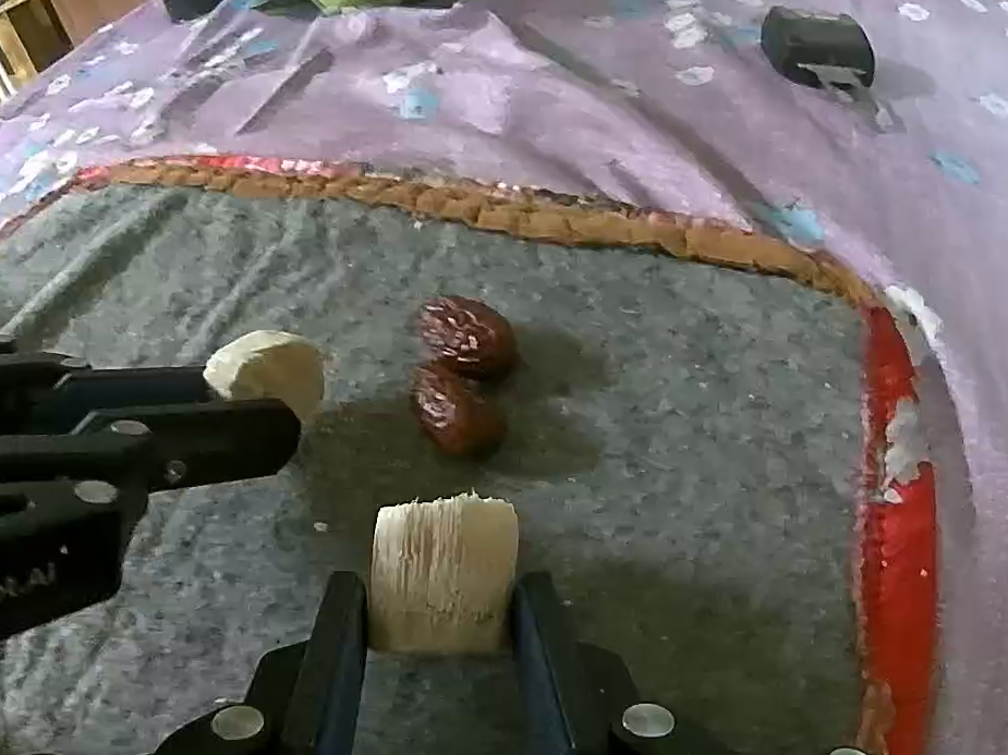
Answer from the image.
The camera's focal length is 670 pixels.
the brown round fruit at x=465, y=336 grip opening: 0.019 meters
